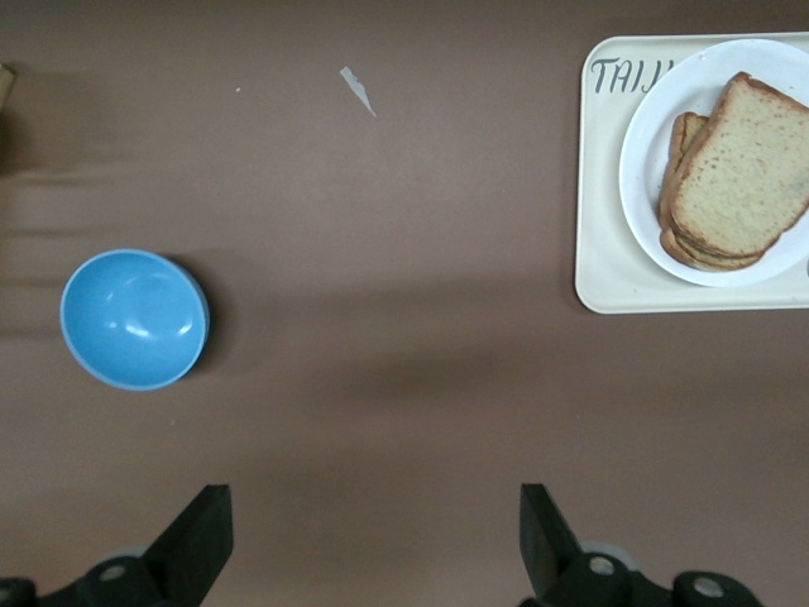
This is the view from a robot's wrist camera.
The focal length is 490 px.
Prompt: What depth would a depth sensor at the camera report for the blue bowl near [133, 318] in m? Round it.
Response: 0.50

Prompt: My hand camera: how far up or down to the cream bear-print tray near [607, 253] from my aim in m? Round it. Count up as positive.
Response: 0.09

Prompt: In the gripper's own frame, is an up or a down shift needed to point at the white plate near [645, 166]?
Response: up

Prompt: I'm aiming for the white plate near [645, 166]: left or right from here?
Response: right

